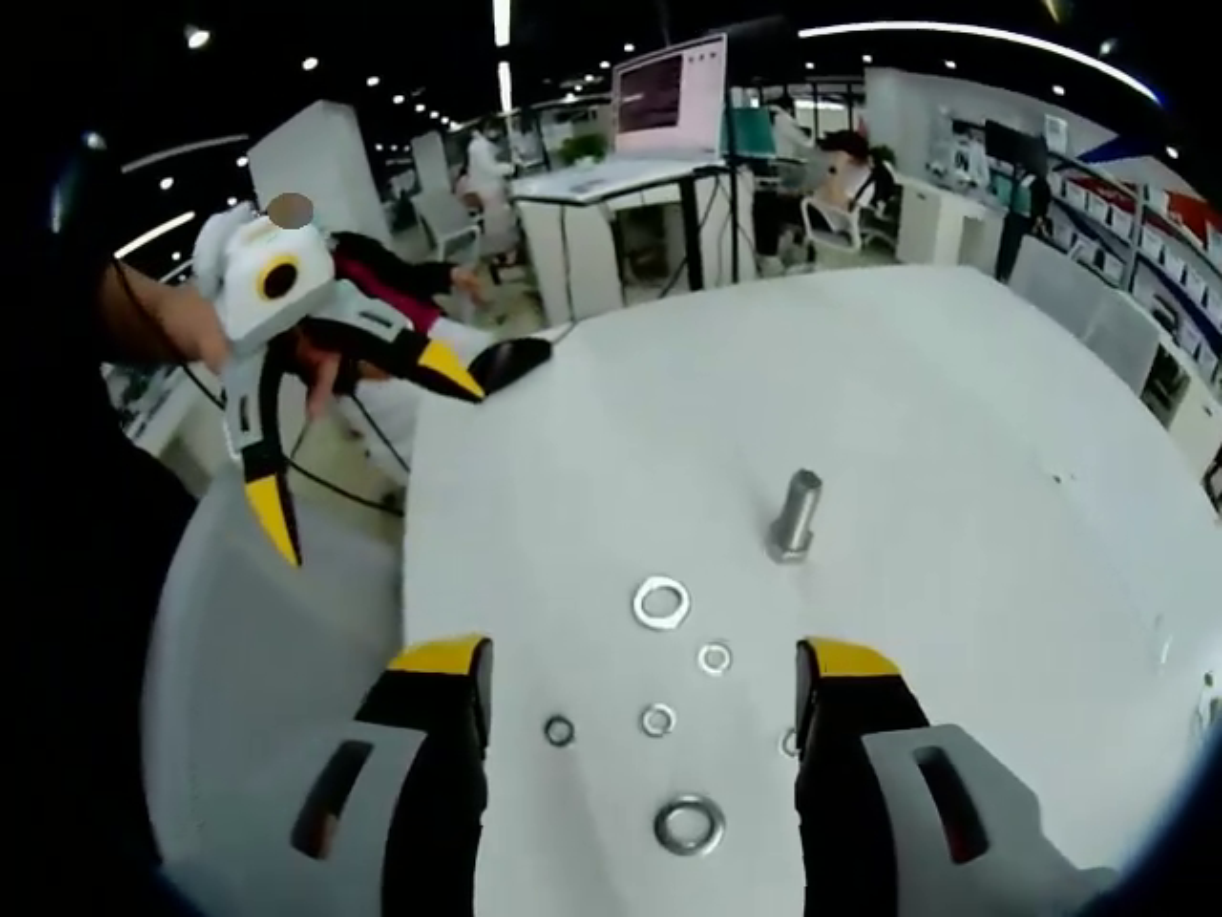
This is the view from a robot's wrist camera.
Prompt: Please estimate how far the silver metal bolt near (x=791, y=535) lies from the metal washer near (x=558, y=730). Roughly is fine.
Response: Roughly 17 cm in a straight line.

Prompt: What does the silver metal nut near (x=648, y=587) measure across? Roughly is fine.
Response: Roughly 3 cm.

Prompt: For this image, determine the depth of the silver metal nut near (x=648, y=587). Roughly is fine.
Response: Around 25 cm.

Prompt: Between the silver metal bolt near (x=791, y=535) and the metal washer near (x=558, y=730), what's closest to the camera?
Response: Should be the metal washer.

